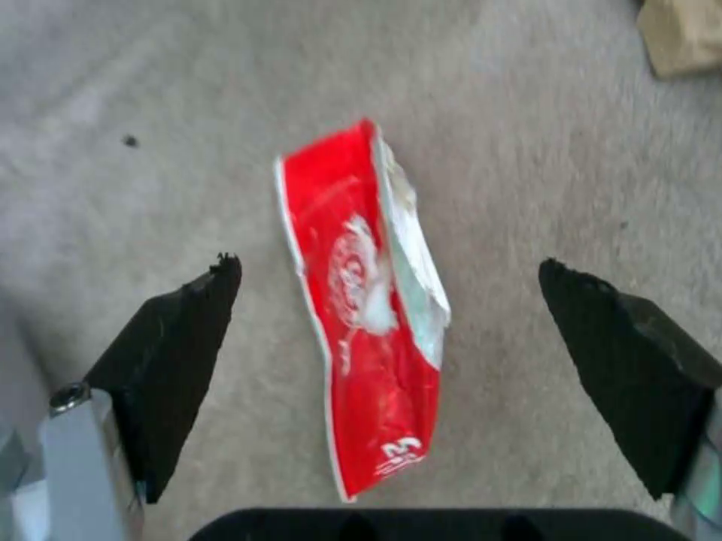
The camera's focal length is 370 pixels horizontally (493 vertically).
From where this photo was taken, how far away is the spot at (473, 441)? 0.285 m
Say the depth of the spot at (228, 82). 0.288 m
Distance between the spot at (473, 441) and the spot at (228, 82) please 0.287 m
Farther one, the spot at (204, 490) or the spot at (624, 195)? the spot at (624, 195)
Let me check the distance from the spot at (429, 476) to the spot at (204, 490). 0.165 m
Could you estimate how far the spot at (458, 22) is from the camera? 0.296 m
How far off is the spot at (429, 476) from whoever took this picture? 0.285 m
